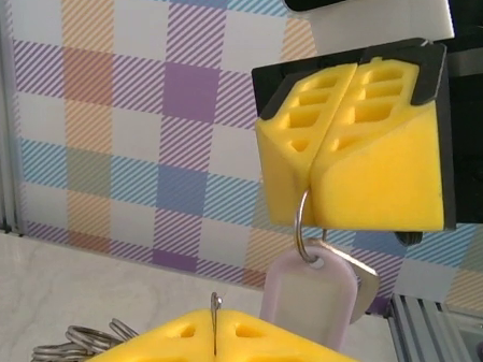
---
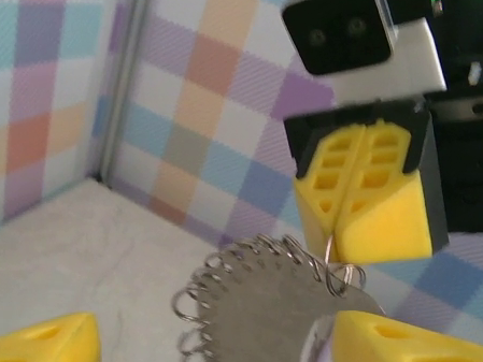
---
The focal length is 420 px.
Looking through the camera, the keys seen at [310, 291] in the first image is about 10.7 cm away.
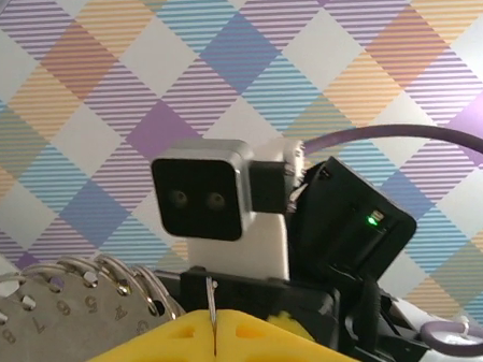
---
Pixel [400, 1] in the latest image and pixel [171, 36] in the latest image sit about 34.1 cm from each other.
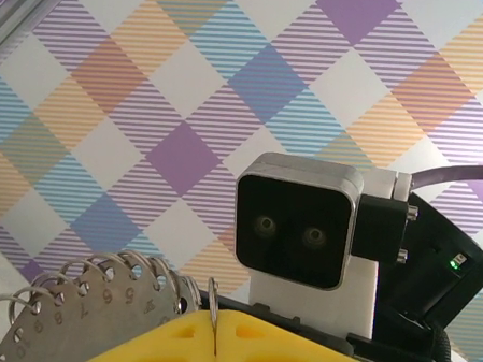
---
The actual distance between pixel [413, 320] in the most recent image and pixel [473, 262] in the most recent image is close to 4.3 cm.
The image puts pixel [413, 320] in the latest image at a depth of 22.7 cm.
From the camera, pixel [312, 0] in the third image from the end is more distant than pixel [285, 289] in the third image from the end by 2.9 cm.
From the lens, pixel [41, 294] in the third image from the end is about 56.9 cm away.
